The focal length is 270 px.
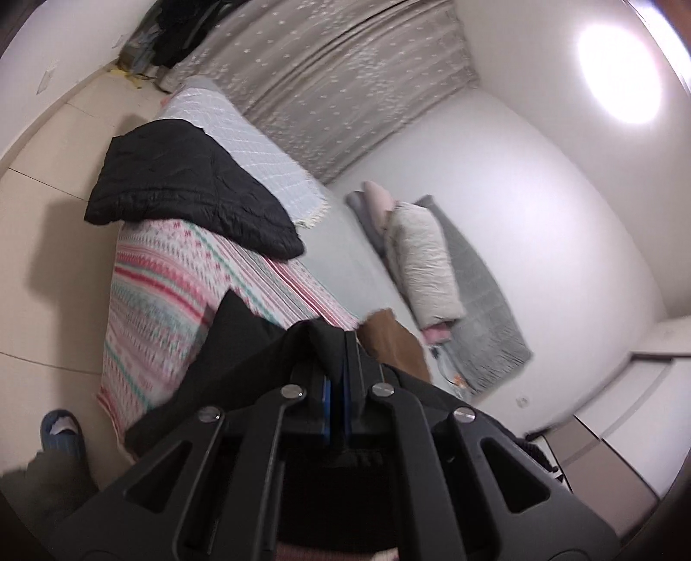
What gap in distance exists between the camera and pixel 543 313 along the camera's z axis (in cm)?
162.3

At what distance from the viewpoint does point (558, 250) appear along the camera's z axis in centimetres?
162.0

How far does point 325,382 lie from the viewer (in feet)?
0.289

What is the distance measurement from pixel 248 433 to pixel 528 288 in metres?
2.275

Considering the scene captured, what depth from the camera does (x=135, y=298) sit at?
299mm

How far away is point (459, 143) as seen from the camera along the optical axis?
220.1 centimetres

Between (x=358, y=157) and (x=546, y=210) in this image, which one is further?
(x=358, y=157)

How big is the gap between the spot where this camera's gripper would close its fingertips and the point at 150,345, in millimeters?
277

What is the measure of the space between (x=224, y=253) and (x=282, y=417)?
443 millimetres

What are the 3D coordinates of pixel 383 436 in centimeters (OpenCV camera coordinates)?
(1.3, 4.7, 6.5)

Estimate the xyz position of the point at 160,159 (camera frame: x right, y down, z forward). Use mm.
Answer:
(-334, -216, 390)

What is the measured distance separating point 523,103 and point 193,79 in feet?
9.088

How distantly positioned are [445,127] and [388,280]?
1860mm

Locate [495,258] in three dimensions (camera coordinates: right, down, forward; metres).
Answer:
(1.297, -0.129, 1.915)

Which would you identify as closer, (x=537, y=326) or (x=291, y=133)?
(x=537, y=326)

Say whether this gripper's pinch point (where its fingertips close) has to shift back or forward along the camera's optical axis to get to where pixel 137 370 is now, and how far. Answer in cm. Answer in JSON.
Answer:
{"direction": "forward", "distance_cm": 12.7}

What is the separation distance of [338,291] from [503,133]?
246.1 cm

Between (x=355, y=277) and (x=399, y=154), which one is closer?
(x=355, y=277)

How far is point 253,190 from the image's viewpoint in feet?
1.943

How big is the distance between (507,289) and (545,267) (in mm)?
393

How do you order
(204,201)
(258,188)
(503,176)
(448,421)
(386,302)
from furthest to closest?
(503,176) > (386,302) > (258,188) > (204,201) > (448,421)

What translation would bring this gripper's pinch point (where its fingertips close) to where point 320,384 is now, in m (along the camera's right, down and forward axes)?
(-0.006, 0.003, -0.044)

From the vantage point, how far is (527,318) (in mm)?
1684

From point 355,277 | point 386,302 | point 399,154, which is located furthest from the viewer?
point 399,154

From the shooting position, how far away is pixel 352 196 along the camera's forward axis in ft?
6.638

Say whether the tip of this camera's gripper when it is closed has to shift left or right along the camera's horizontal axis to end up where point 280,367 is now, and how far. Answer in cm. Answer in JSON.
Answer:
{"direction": "left", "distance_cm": 2.3}

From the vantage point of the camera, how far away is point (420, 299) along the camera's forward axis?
1.624 meters
